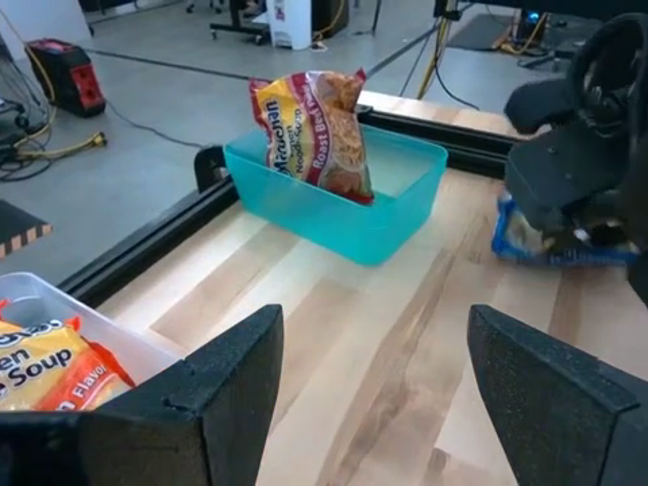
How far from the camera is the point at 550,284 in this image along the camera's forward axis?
13.61 inches

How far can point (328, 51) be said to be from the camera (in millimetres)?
3703

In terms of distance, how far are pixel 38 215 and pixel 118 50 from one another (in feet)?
8.604

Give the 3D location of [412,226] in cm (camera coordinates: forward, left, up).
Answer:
(39.2, -8.0, 1.5)

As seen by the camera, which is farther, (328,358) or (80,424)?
(328,358)

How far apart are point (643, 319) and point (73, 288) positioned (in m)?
0.433

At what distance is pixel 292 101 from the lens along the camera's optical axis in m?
0.410

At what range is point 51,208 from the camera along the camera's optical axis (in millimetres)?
2054

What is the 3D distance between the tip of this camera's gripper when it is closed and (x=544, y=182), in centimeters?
17.7

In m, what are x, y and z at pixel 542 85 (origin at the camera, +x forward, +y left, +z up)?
(0.309, -0.157, 0.113)

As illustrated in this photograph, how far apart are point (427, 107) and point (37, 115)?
299.2 cm

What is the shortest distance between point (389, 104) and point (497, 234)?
337mm

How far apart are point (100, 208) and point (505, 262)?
2.047m

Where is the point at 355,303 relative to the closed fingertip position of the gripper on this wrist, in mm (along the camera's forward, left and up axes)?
(232, -12, -27)

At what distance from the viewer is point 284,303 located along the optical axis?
345 millimetres

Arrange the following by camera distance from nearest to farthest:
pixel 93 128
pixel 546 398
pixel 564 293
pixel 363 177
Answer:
pixel 546 398
pixel 564 293
pixel 363 177
pixel 93 128

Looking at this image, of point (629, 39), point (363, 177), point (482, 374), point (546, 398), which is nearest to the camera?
point (546, 398)

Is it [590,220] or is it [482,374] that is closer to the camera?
[482,374]

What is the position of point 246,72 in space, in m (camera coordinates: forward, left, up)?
(3.400, 0.596, 1.318)

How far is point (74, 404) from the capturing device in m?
0.217

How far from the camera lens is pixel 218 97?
303.0 centimetres

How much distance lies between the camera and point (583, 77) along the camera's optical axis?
255 millimetres

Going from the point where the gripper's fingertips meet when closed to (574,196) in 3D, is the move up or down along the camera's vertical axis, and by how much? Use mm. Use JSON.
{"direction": "up", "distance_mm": 45}

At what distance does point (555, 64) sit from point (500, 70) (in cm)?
46.7

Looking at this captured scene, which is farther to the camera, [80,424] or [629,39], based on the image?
[629,39]

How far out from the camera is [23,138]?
8.525 ft

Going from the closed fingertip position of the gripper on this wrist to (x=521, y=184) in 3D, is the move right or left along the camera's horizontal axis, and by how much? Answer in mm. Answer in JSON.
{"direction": "right", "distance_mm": 99}
